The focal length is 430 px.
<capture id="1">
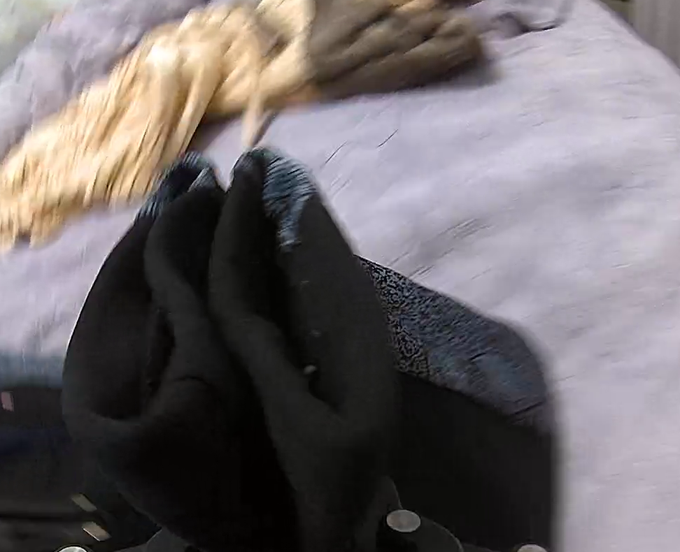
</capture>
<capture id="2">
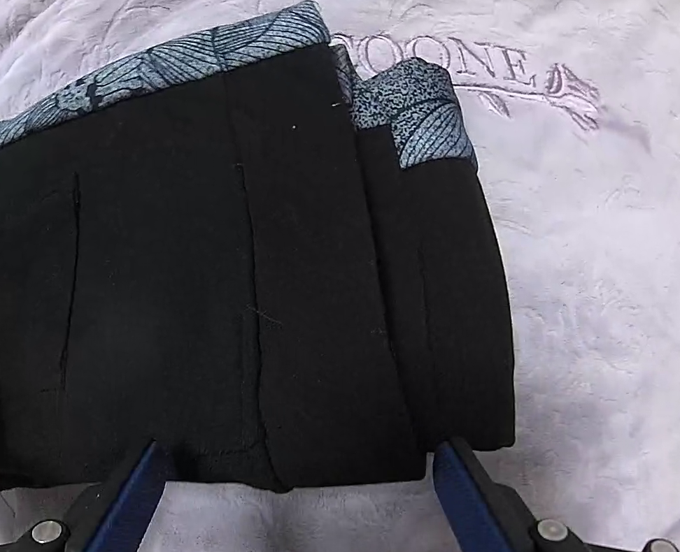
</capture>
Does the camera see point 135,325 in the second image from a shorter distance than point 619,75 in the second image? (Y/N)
Y

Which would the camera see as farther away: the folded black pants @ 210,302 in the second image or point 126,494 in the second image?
It would be the folded black pants @ 210,302 in the second image.

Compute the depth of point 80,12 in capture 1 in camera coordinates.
It's 722mm away.

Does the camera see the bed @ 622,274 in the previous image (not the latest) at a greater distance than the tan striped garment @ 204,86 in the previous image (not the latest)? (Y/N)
N

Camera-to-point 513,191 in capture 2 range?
I'd estimate 189mm.

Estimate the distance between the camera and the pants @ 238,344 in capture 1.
Estimated at 73mm.

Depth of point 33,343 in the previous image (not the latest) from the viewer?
About 348mm from the camera.

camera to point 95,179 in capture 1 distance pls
Around 423mm.

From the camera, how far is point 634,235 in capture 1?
Approximately 265mm.

